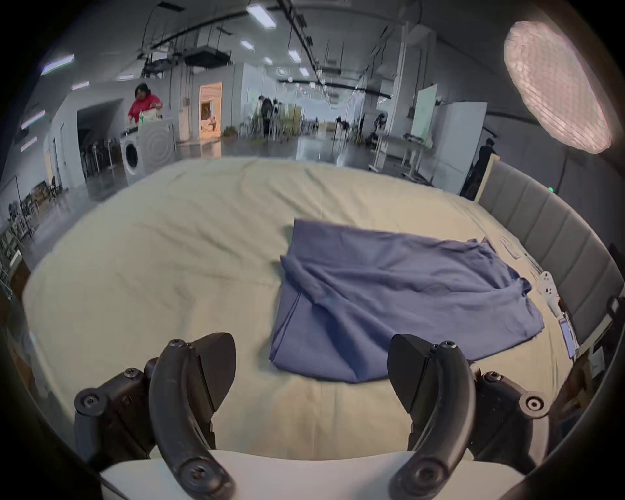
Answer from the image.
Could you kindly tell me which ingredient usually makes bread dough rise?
Yeast.
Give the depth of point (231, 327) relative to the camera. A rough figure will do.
~19 cm
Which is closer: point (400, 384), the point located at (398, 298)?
point (400, 384)
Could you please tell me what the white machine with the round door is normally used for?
It looks like a front-loading washing machine, which is normally used for washing clothes.
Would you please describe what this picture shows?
A fisheye view past two dark gripper jaws shows a rumpled blue-purple cloth on a bed with a pale cover, in a large indoor space with people in the background.
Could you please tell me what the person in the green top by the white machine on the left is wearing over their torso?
The top is red, not green.
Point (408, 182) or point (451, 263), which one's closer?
point (451, 263)
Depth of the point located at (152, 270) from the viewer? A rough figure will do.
~23 cm
